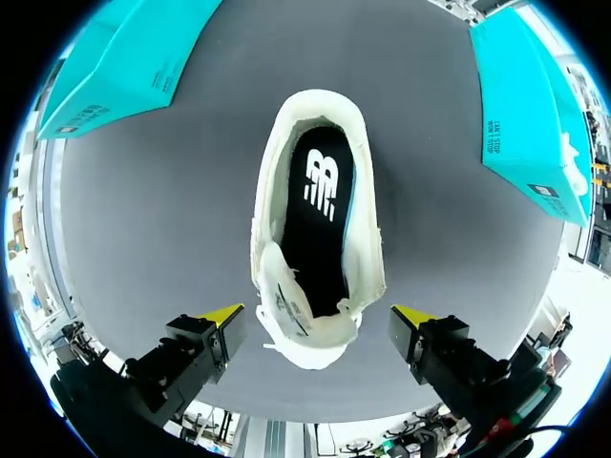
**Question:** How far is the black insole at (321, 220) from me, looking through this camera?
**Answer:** 16.9 cm.

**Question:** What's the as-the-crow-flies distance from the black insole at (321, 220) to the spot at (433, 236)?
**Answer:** 15.6 cm.

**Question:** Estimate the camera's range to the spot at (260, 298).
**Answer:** 23.6 cm.

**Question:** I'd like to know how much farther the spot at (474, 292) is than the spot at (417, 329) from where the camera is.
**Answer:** 18.5 cm.

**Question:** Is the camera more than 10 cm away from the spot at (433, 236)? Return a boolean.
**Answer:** True

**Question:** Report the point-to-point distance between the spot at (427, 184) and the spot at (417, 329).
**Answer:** 18.7 cm.

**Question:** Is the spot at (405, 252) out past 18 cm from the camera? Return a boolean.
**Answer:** True

